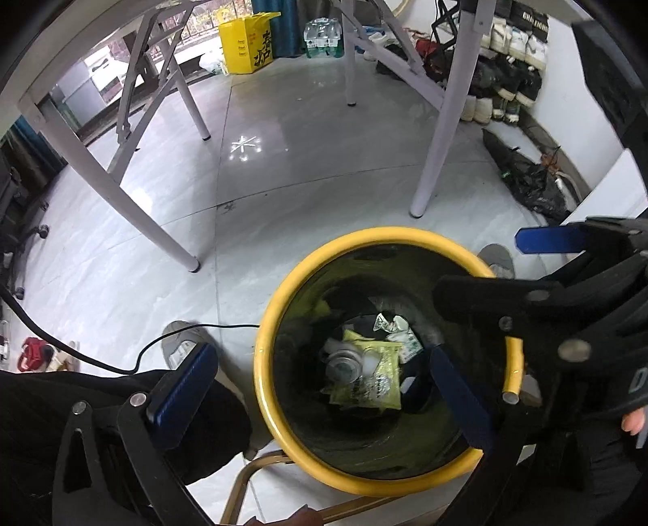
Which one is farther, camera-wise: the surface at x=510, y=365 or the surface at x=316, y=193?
the surface at x=316, y=193

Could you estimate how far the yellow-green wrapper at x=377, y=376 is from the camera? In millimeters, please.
365mm

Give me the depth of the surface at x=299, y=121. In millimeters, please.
661mm

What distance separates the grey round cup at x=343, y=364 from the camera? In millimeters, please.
359mm

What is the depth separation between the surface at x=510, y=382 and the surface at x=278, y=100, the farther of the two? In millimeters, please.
574mm

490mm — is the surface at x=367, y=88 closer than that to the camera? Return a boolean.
false

